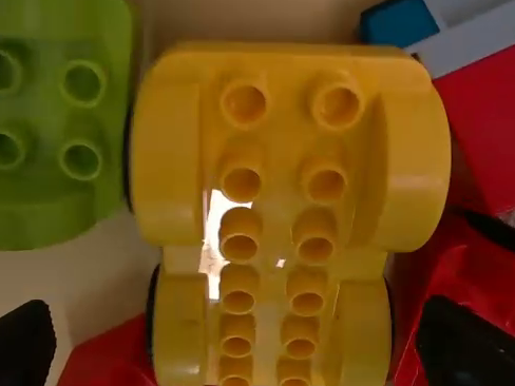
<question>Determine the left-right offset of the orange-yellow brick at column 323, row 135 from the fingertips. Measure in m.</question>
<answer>right 0.017 m</answer>
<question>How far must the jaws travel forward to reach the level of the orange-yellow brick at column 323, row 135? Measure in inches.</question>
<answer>~0.2 in</answer>
